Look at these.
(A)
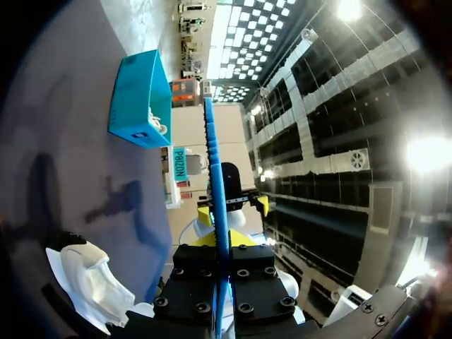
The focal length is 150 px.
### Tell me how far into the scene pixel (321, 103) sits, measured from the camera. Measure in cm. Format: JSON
{"answer_cm": 404}

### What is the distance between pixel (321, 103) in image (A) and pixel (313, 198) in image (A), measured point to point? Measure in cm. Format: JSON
{"answer_cm": 351}

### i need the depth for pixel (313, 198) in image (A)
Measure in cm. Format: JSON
{"answer_cm": 490}

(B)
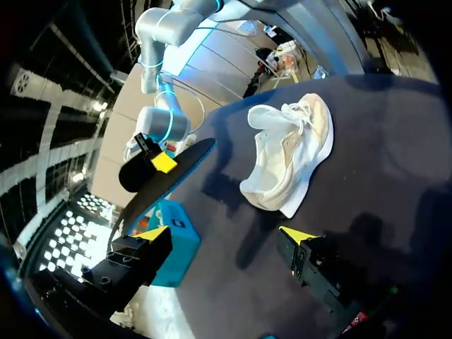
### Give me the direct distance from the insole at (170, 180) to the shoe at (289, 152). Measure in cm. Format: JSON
{"answer_cm": 19}

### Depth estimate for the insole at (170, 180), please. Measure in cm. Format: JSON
{"answer_cm": 17}

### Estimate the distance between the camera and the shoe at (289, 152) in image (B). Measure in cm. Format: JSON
{"answer_cm": 23}

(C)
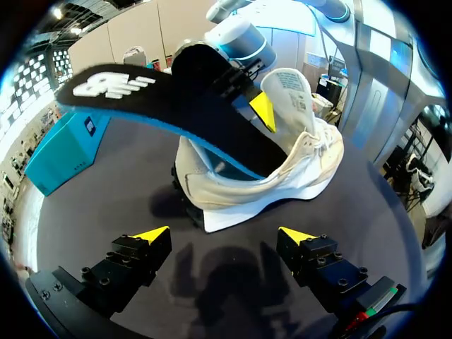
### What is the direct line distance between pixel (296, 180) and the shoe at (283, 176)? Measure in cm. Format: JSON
{"answer_cm": 3}

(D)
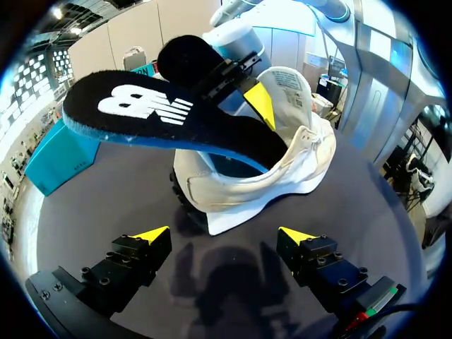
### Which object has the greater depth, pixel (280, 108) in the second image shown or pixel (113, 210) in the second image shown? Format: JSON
{"answer": "pixel (113, 210) in the second image shown"}

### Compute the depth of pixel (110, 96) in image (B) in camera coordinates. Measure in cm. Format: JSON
{"answer_cm": 462}

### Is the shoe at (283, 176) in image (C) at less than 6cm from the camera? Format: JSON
{"answer": false}

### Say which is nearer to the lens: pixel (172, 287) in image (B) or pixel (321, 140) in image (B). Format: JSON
{"answer": "pixel (321, 140) in image (B)"}

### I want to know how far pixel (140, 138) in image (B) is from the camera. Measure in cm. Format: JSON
{"answer_cm": 24}

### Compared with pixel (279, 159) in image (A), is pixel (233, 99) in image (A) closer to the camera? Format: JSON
{"answer": false}

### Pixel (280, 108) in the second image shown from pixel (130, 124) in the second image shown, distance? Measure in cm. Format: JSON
{"answer_cm": 221}

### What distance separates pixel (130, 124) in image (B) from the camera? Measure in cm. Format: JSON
{"answer_cm": 185}

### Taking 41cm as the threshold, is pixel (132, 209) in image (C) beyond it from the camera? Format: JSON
{"answer": false}

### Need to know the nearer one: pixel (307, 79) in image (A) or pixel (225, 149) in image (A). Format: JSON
{"answer": "pixel (225, 149) in image (A)"}

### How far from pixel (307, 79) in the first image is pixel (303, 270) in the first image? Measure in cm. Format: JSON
{"answer_cm": 803}

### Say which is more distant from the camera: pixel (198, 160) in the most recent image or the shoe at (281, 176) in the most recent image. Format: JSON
{"answer": "shoe at (281, 176) in the most recent image"}

